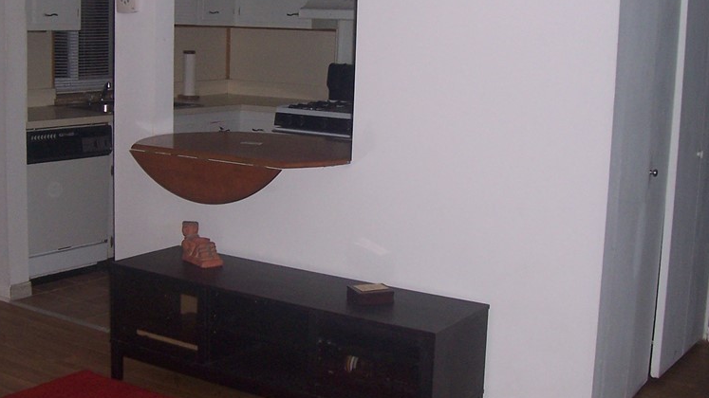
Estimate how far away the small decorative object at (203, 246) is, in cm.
390.4
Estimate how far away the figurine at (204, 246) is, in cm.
390.4
